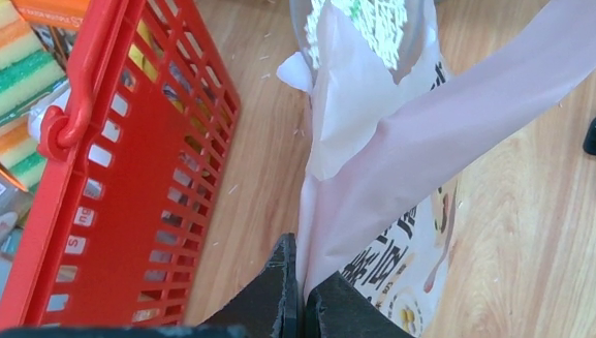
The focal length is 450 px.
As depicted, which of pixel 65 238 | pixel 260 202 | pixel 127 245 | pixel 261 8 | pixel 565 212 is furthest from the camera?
pixel 261 8

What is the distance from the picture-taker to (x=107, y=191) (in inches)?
9.64

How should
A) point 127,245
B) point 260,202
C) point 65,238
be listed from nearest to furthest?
point 65,238
point 127,245
point 260,202

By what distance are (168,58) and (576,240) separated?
34.1 cm

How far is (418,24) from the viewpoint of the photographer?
17.1cm

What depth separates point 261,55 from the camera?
0.46 meters

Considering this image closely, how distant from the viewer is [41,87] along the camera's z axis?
33.8 centimetres

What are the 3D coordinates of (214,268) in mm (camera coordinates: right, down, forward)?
(-79, 94, 418)

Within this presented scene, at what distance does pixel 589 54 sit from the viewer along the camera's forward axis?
0.10 meters

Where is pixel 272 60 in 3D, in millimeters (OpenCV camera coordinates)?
(-26, -109, 459)

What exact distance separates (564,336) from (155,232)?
323mm

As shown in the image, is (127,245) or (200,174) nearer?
(127,245)

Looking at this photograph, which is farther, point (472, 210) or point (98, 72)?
point (472, 210)

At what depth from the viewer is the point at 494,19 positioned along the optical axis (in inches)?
16.43

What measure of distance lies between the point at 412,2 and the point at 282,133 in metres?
0.28

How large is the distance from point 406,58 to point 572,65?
0.218 feet

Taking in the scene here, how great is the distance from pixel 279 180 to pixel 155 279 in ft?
0.48

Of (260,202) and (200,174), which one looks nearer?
(200,174)

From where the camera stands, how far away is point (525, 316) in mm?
348

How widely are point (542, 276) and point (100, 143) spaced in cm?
33.9

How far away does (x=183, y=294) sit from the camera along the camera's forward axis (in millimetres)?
392

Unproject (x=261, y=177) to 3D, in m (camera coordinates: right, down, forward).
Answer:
(-0.035, 0.009, 0.430)

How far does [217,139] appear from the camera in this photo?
396mm
